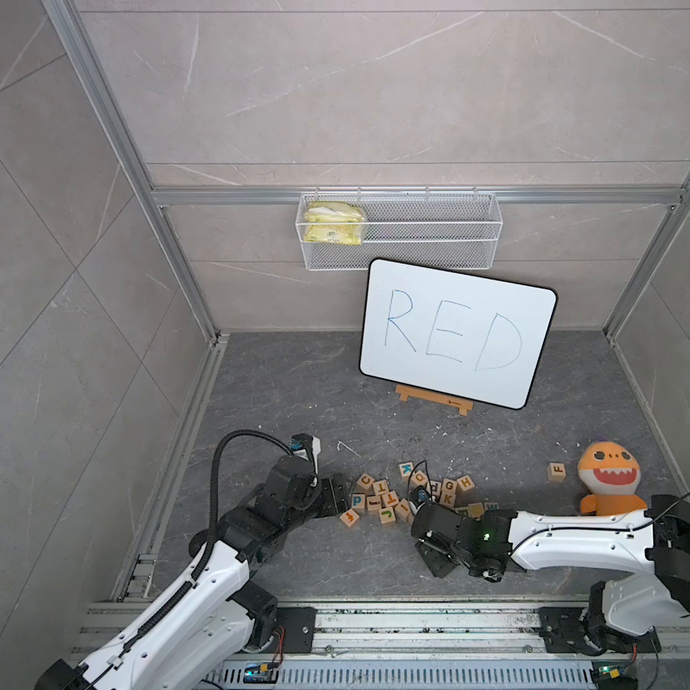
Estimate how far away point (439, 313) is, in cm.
95.2
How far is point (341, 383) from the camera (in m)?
1.119
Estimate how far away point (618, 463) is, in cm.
87.5
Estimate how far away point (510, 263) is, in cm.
109.8
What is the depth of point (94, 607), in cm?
78.6
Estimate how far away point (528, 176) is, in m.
0.921
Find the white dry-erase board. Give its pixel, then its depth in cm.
(429, 328), 98.1 cm
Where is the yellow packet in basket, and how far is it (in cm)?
(334, 223), 88.8 cm
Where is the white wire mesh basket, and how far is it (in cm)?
(342, 230), 88.8 cm
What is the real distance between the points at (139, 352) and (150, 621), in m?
0.642
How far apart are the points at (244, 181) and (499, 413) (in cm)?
80.6
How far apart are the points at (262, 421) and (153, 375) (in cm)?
26.9
